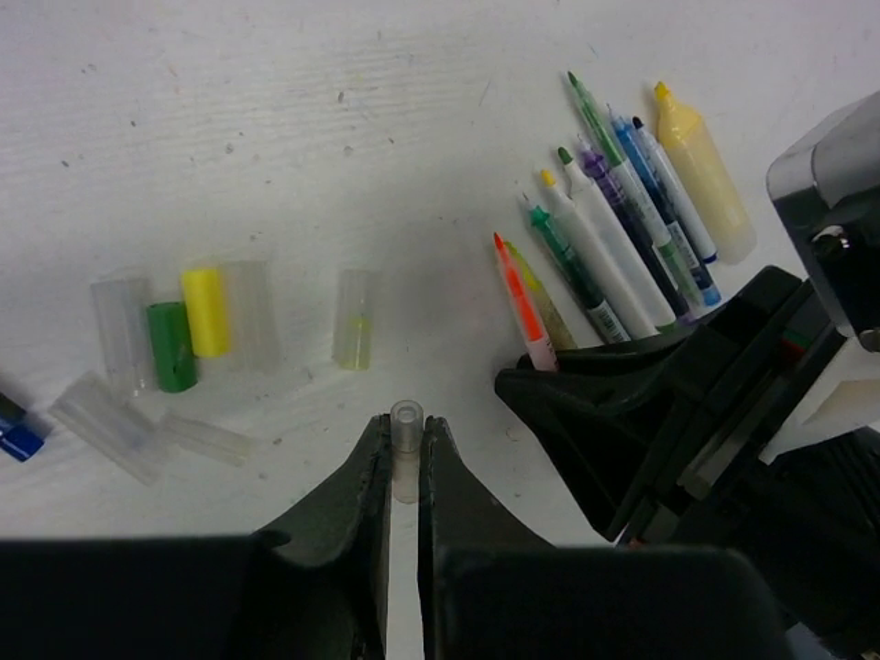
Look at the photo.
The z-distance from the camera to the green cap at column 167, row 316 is 7.1 inches.
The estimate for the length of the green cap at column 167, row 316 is 1.2 inches.
